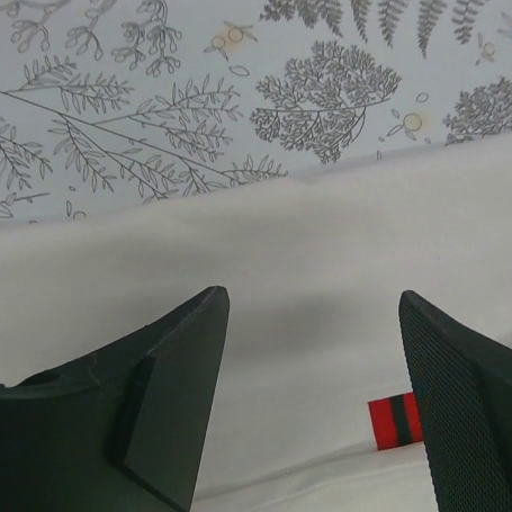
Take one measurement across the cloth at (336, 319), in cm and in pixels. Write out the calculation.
Real size ≈ 13.7 cm
Edge pixels: (308, 173), (362, 454)
Size in pixels = √((362 − 308)² + (454 − 173)²) = 286 px
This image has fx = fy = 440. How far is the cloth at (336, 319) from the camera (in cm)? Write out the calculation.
Distance from the camera = focal length × real size / size in pixels = 440 × 13.7 / 286 = 21.1 cm
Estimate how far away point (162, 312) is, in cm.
20.3
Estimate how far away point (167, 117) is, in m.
0.206
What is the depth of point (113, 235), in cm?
20.2
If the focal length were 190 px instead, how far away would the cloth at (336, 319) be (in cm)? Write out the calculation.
Distance from the camera = focal length × real size / size in pixels = 190 × 13.7 / 286 = 9.1 cm
